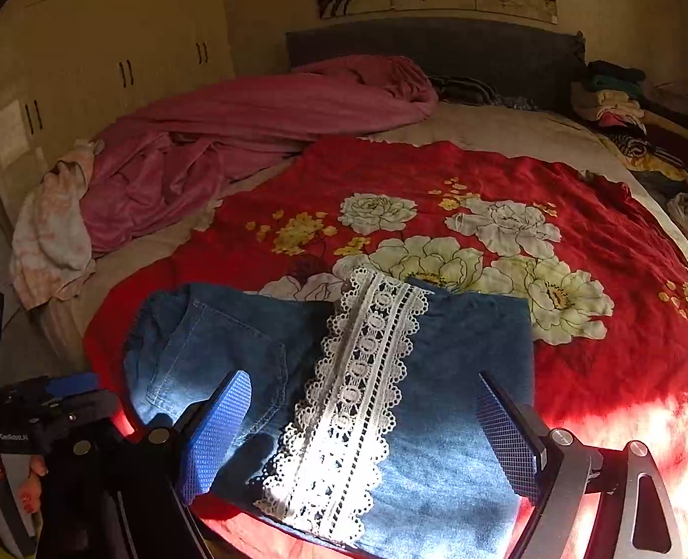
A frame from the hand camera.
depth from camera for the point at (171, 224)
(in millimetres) roughly 557 millimetres
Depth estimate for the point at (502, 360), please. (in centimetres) roughly 20.2 centimetres
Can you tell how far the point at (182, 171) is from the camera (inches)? roughly 23.1 inches
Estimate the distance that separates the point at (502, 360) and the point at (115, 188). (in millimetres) roughly 758 millimetres
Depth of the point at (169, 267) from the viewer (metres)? roughly 0.394 metres
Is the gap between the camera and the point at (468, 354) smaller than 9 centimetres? no
